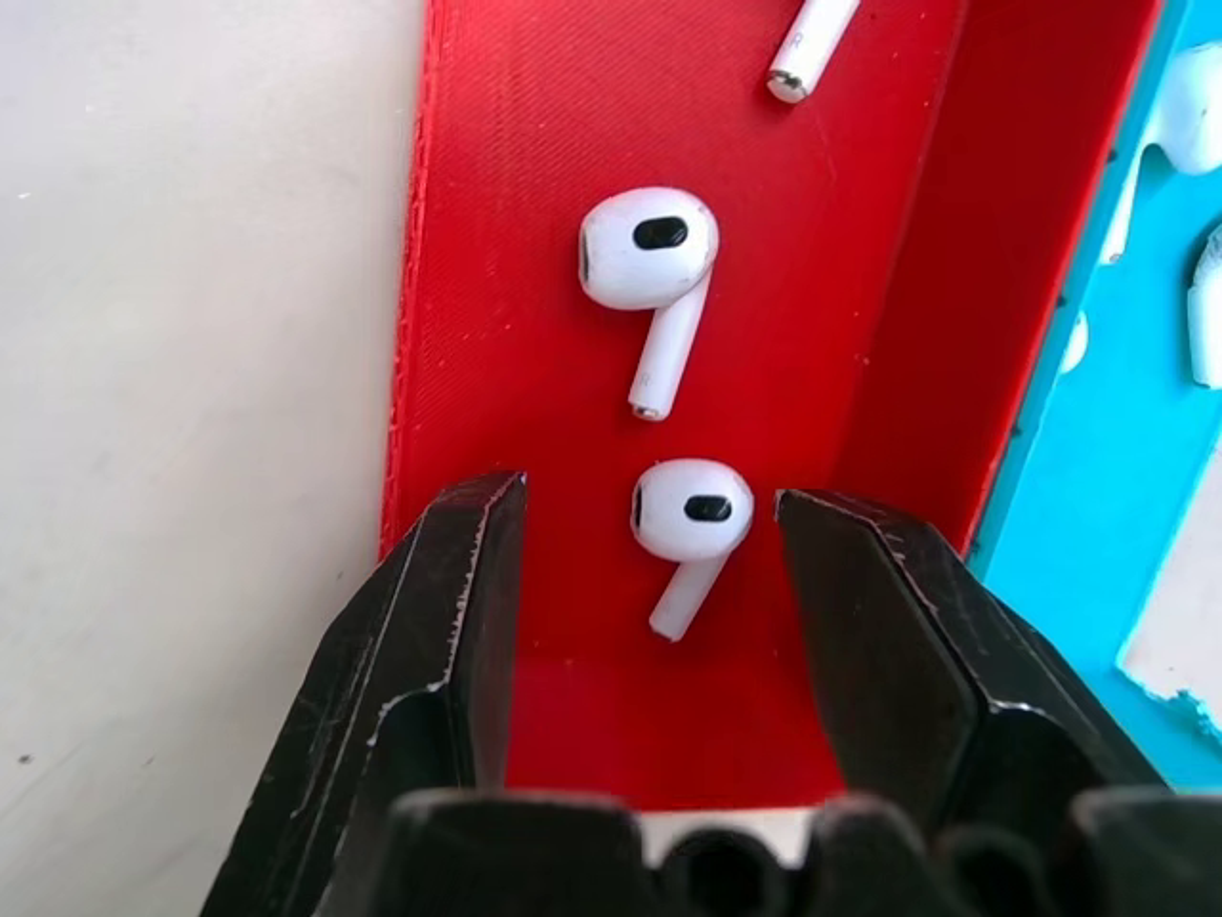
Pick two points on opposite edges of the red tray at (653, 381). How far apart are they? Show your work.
Physical size ≈ 7.7 cm
Edges: (398, 359), (1014, 414)
Apparent size = √((1014 - 398)² + (414 - 359)²) = 618 px
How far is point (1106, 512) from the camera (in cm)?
13.9
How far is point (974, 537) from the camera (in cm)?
9.1
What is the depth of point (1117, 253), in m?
0.11
